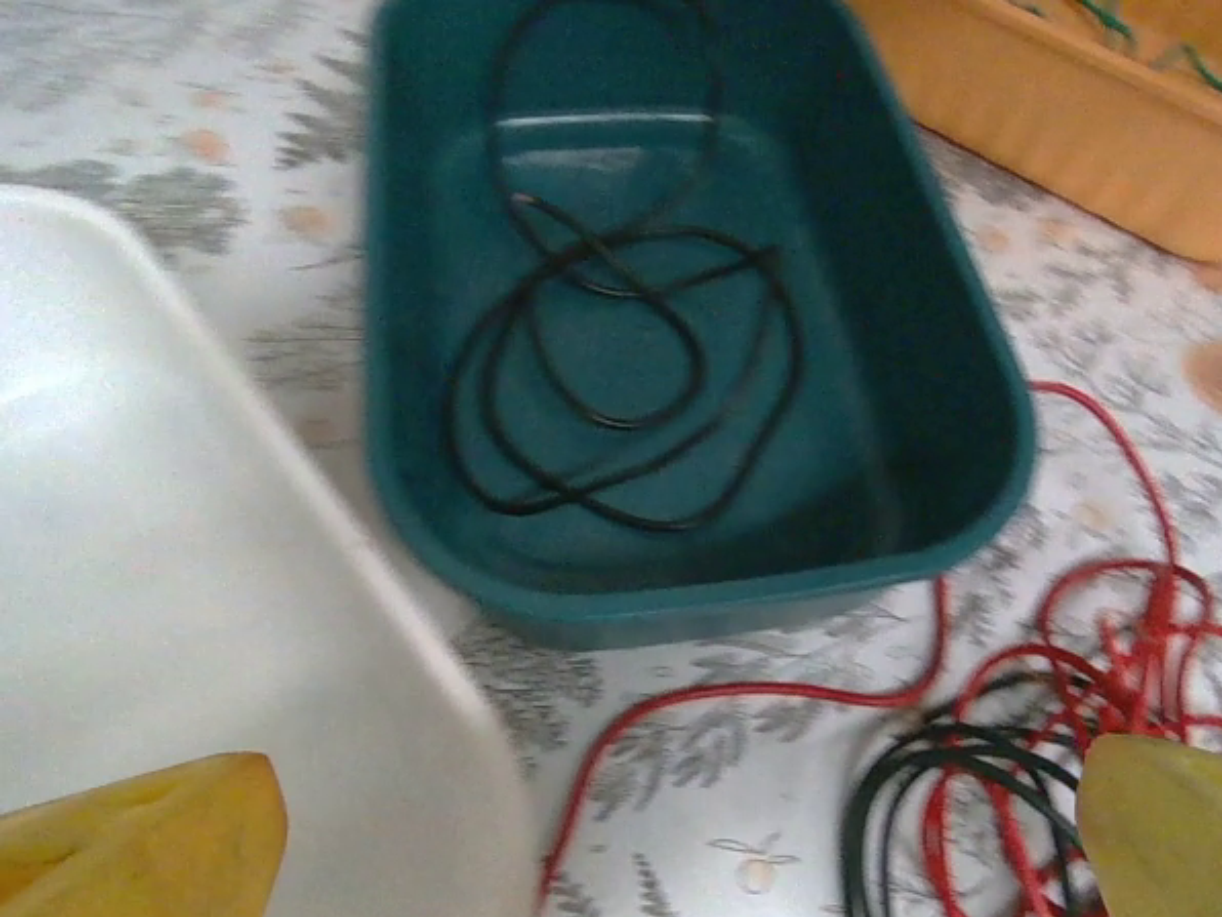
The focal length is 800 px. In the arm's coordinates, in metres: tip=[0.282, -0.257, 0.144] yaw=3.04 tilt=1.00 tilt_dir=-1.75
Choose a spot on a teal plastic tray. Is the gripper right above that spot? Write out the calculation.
Teal plastic tray: pixel (894, 462)
Going straight down, the gripper lands at: (624, 886)
Offset right in the image ≈ 0.084 m
Offset up in the image ≈ 0.121 m
Image right, in the arm's axes = (cos(yaw), sin(yaw)) = (cos(3.04), sin(3.04)) = (-0.995, 0.101)
Image up, in the arm's axes = (-sin(yaw), cos(yaw)) = (-0.101, -0.995)
Move = offset right × image right + offset up × image up = 0.084 × (-0.995, 0.101) + 0.121 × (-0.101, -0.995) = (-0.096, -0.112) m
New position = tip + move = (0.282, -0.257) + (-0.096, -0.112) = (0.186, -0.369) m
Distance to move = √((-0.096)² + (-0.112)²) = 0.148 m
Lined up (within 0.02 m)? 0.148 ≥ 0.02, so no
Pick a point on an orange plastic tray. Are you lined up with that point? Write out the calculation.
Orange plastic tray: pixel (1128, 138)
Going straight down, the gripper lands at: (624, 886)
Offset right in the image ≈ 0.180 m
Offset up in the image ≈ 0.244 m
Image right, in the arm's axes = (cos(yaw), sin(yaw)) = (cos(3.04), sin(3.04)) = (-0.995, 0.101)
Image up, in the arm's axes = (-sin(yaw), cos(yaw)) = (-0.101, -0.995)
Move = offset right × image right + offset up × image up = 0.180 × (-0.995, 0.101) + 0.244 × (-0.101, -0.995) = (-0.204, -0.225) m
New position = tip + move = (0.282, -0.257) + (-0.204, -0.225) = (0.078, -0.482) m
Distance to move = √((-0.204)² + (-0.225)²) = 0.304 m
Lined up (within 0.02 m)? 0.304 ≥ 0.02, so no
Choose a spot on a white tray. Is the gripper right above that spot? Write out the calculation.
White tray: pixel (197, 600)
Going straight down, the gripper lands at: (624, 886)
Offset right in the image ≈ -0.120 m
Offset up in the image ≈ 0.071 m
Image right, in the arm's axes = (cos(yaw), sin(yaw)) = (cos(3.04), sin(3.04)) = (-0.995, 0.101)
Image up, in the arm's axes = (-sin(yaw), cos(yaw)) = (-0.101, -0.995)
Move = offset right × image right + offset up × image up = -0.120 × (-0.995, 0.101) + 0.071 × (-0.101, -0.995) = (0.112, -0.083) m
New position = tip + move = (0.282, -0.257) + (0.112, -0.083) = (0.394, -0.340) m
Distance to move = √(0.112² + (-0.083)²) = 0.139 m
Lined up (within 0.02 m)? 0.139 ≥ 0.02, so no
